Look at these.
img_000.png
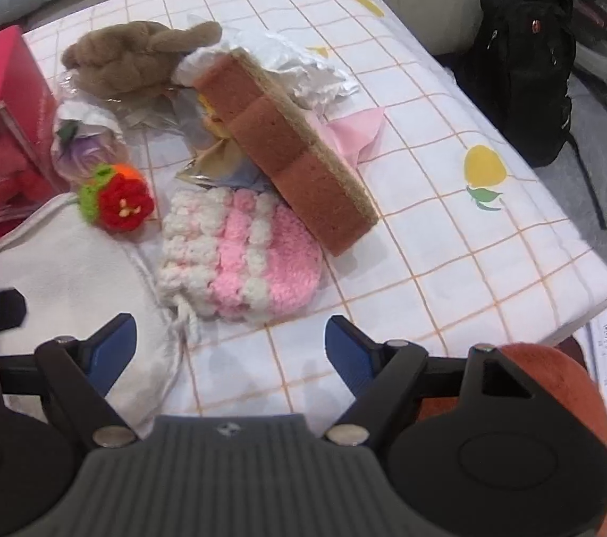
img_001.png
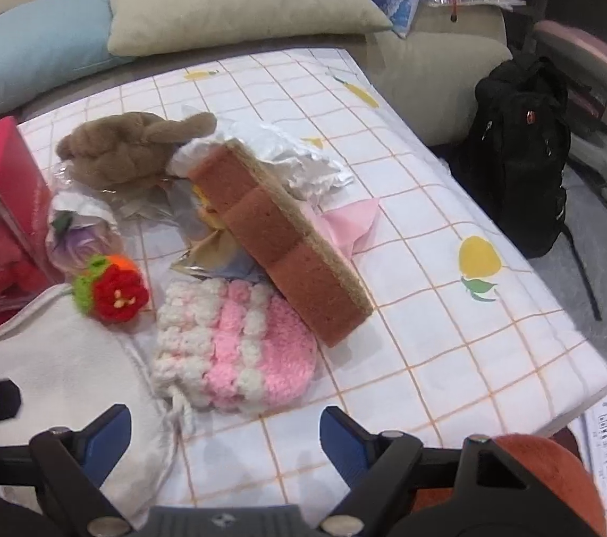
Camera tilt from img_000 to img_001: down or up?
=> up
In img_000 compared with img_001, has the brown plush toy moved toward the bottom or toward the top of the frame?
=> toward the top
